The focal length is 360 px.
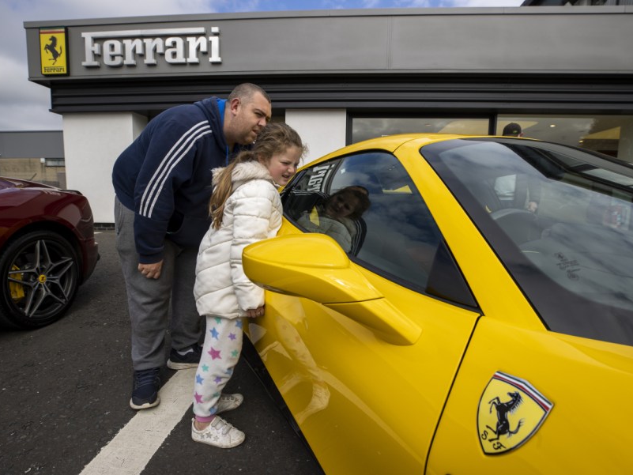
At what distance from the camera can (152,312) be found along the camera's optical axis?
1.93 m

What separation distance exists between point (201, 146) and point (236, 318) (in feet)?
2.72

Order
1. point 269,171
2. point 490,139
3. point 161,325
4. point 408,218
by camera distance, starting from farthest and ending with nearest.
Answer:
point 161,325
point 269,171
point 490,139
point 408,218

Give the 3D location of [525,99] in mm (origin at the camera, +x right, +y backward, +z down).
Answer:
(3758, -6452, -2474)

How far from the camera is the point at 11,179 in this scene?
9.64 feet

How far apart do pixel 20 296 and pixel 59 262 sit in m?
0.34

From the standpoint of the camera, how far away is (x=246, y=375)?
2.17 metres

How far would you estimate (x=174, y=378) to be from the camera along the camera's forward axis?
2.18 metres

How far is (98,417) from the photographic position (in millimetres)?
1797

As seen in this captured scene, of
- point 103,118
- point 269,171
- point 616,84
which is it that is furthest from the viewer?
point 103,118

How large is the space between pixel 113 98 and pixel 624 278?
868 cm

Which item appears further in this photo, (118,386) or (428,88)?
(428,88)

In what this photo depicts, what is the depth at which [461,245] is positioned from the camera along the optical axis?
0.84 metres

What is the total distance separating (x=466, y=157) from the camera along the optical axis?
1.10 metres

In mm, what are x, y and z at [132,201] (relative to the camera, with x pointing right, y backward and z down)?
(-946, -1903, -183)

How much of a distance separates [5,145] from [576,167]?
179 feet

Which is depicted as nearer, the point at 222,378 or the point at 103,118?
the point at 222,378

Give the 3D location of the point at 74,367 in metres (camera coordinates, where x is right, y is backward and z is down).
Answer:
(-1.47, -2.27, 0.79)

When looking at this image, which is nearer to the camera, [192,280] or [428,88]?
[192,280]

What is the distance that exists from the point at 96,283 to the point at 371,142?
11.8 feet

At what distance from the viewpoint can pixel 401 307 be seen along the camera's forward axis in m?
0.89

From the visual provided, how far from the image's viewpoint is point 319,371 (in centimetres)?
105

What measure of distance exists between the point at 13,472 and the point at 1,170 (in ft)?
166
